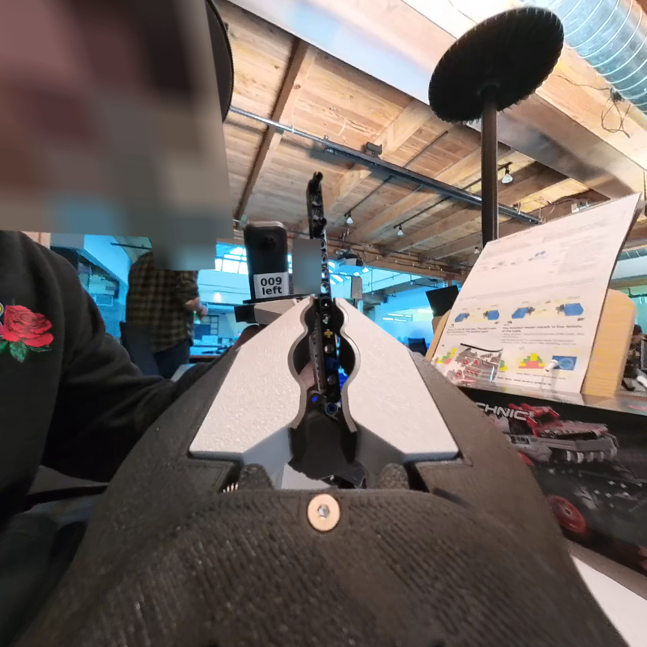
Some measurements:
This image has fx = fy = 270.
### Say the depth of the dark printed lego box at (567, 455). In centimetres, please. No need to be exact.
~28 cm

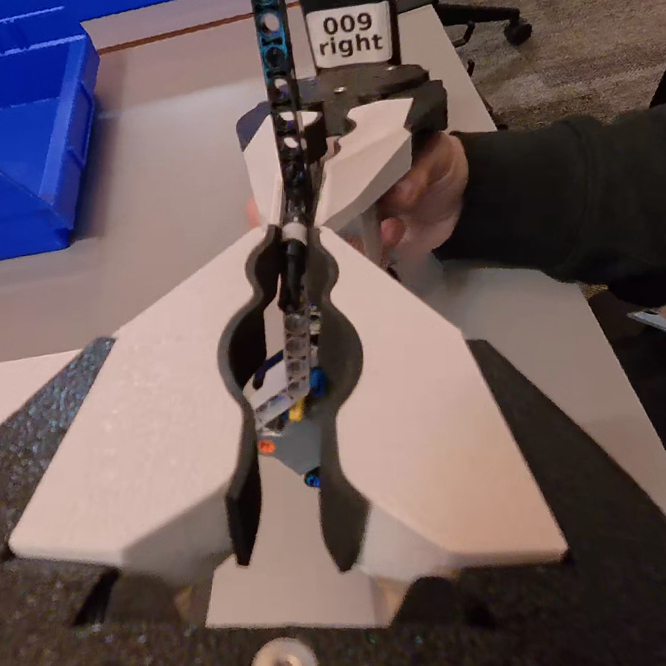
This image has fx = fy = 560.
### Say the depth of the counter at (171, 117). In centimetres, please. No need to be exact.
~47 cm

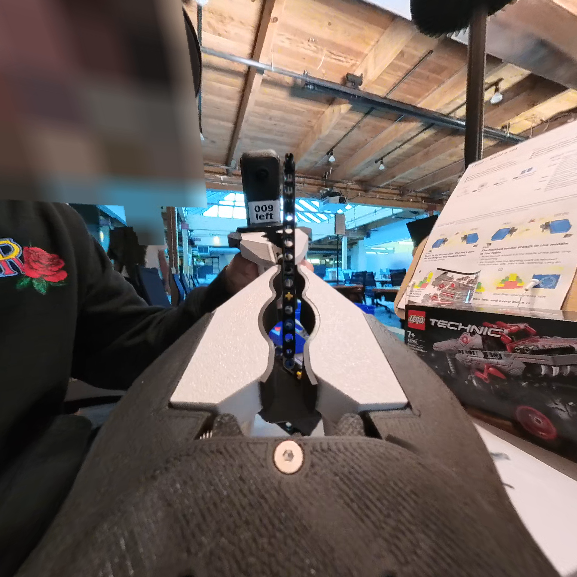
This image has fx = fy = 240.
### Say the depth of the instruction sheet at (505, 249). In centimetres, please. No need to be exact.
~43 cm

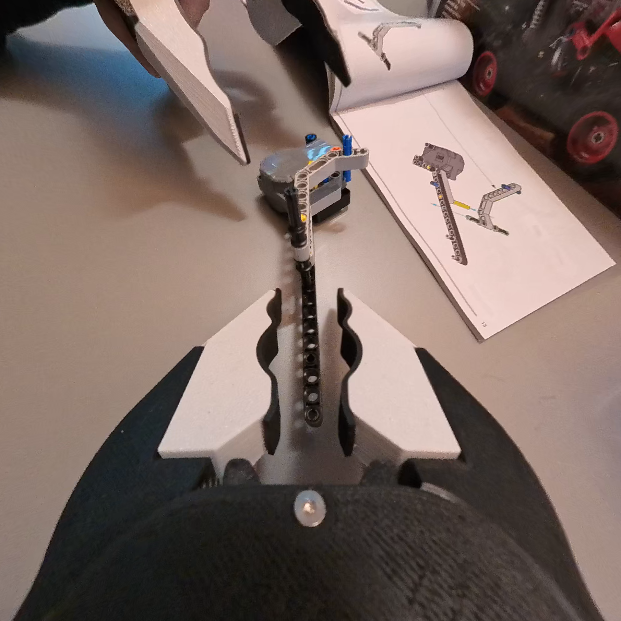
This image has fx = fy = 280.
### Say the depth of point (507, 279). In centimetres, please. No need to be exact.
~18 cm

